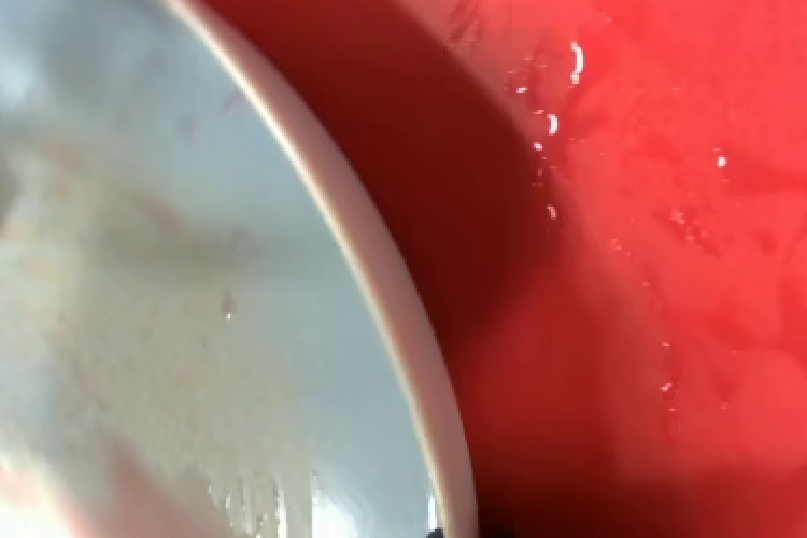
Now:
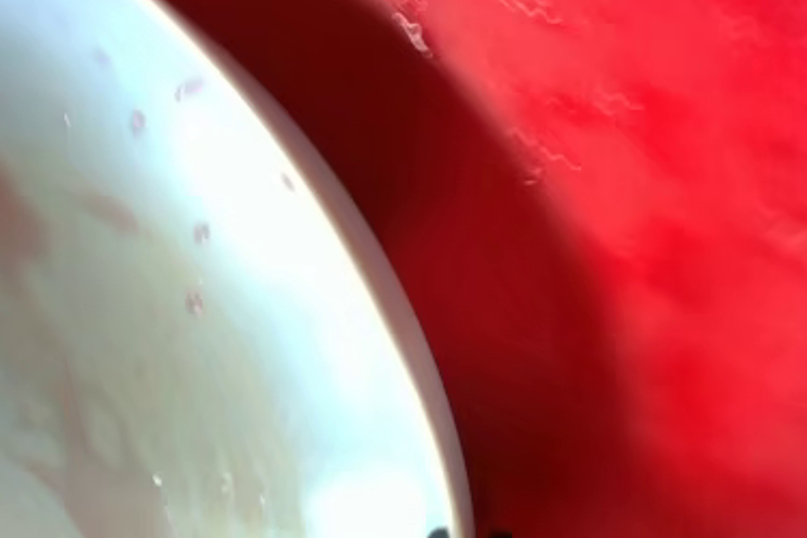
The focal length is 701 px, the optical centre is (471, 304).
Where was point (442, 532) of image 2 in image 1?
on the gripper
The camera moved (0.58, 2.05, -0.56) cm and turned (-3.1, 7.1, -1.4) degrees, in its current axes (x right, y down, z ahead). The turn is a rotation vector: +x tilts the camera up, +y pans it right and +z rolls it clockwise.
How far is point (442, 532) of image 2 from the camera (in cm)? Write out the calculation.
Match in image 1: it moves with the camera, so can't triangulate
Estimated depth ≈ 8.9 cm
